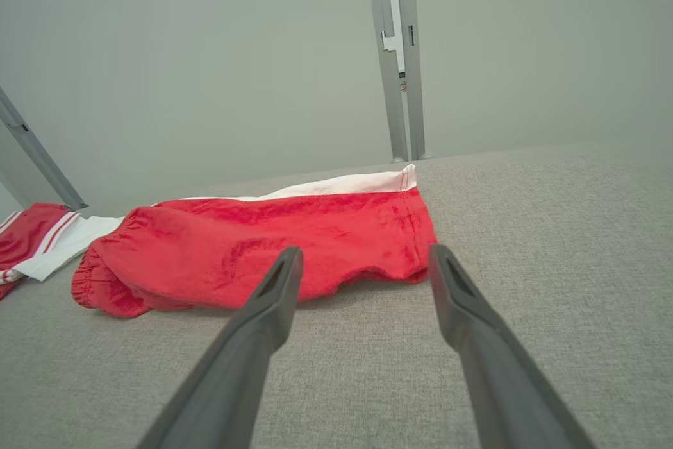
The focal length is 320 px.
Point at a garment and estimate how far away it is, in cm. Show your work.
Position in the image: (187, 255)
Endpoints: (74, 274), (430, 221)
Size in pixels = √((430 - 74)² + (274 - 221)²) = 360 px
True size ≈ 31.1 cm
Distance from the camera = focal length × true size / size in pixels = 320 × 31.1 / 360 = 27.6 cm
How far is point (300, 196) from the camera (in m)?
0.328
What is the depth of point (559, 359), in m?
0.174
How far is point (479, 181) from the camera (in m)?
0.342
